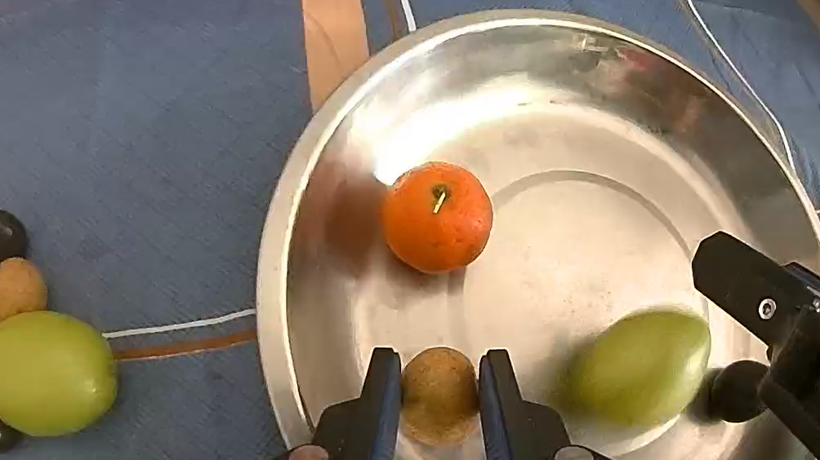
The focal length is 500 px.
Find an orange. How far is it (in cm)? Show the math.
Position in the image: (435, 214)
Opposite edges: (381, 217), (492, 217)
Apparent span = 492 - 381 = 111 px
Physical span ≈ 3.4 cm
Distance = focal length × physical span / apparent span = 500 × 3.4 / 111 = 15.3 cm
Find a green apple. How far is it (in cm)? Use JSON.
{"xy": [46, 372], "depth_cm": 10.5}
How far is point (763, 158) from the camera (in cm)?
19.1
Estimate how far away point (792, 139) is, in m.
0.23
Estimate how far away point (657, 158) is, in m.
0.21
